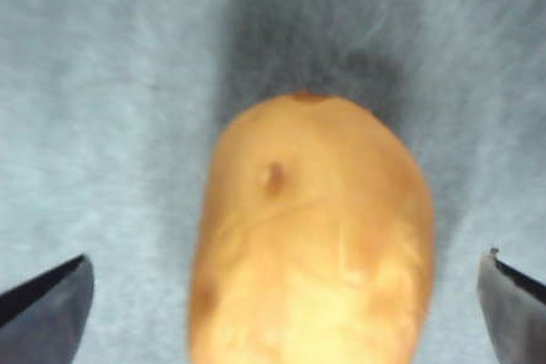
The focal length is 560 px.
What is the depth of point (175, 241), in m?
0.183
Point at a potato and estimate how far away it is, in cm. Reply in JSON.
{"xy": [314, 268], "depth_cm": 11.0}
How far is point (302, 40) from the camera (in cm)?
16.6
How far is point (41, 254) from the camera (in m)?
0.189
